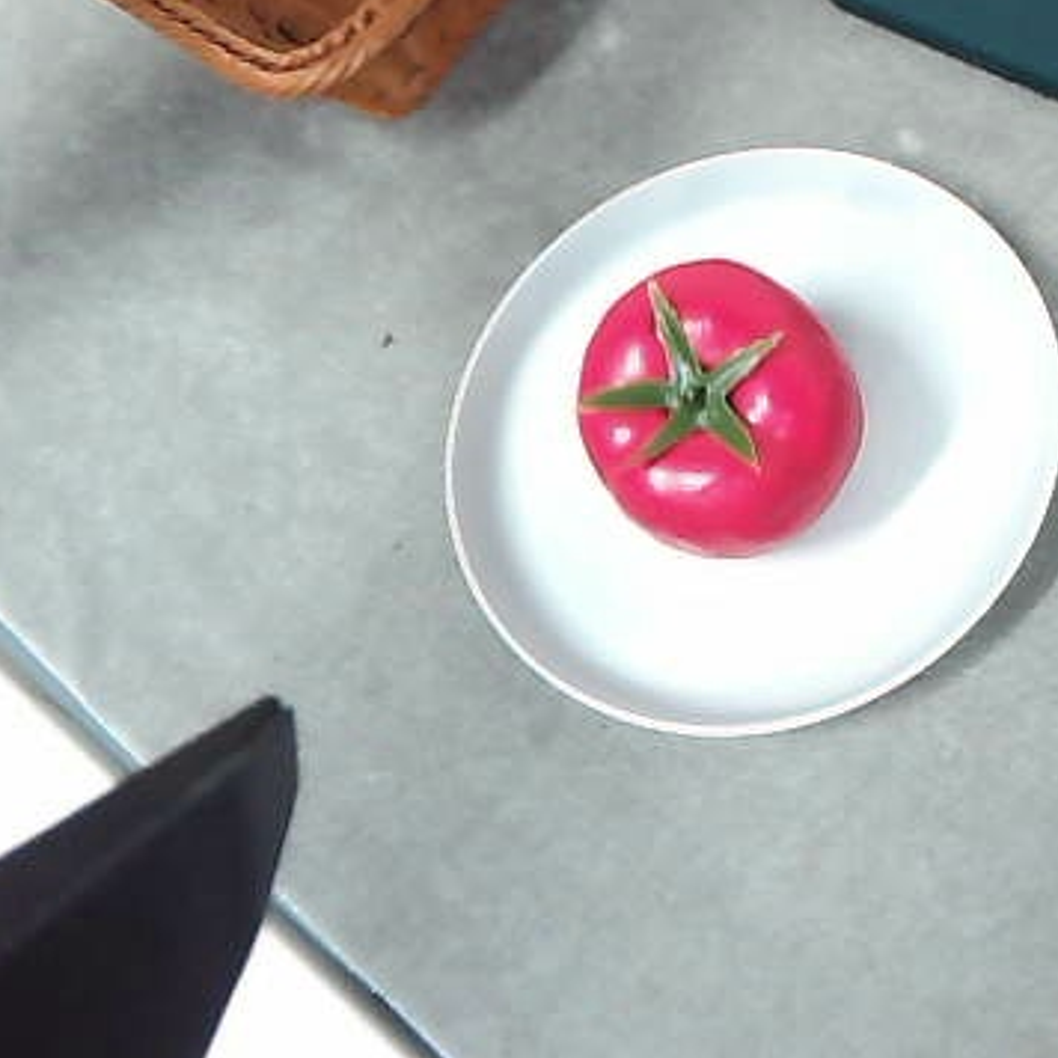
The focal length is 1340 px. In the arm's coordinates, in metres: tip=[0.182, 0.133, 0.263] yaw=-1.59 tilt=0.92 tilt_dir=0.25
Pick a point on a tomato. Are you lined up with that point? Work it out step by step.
Tomato: at (720, 408)
Where the gripper would land if lowered straight down: (1017, 1000)
Gap right in the image ~ -0.052 m
Gap up in the image ~ 0.133 m
Image right, in the arm's axes = (cos(yaw), sin(yaw)) = (cos(-1.59), sin(-1.59)) = (-0.019, -1.000)
Image up, in the arm's axes = (-sin(yaw), cos(yaw)) = (1.000, -0.019)
Move = gap right * image right + gap up * image up = -0.052 * (-0.019, -1.000) + 0.133 * (1.000, -0.019) = (0.134, 0.049) m
New position = tip + move = (0.182, 0.133) + (0.134, 0.049) = (0.316, 0.182) m
Distance to move = sqrt(0.134**2 + 0.049**2) = 0.143 m
Lined up (within 0.02 m)? 0.143 >= 0.02, so no
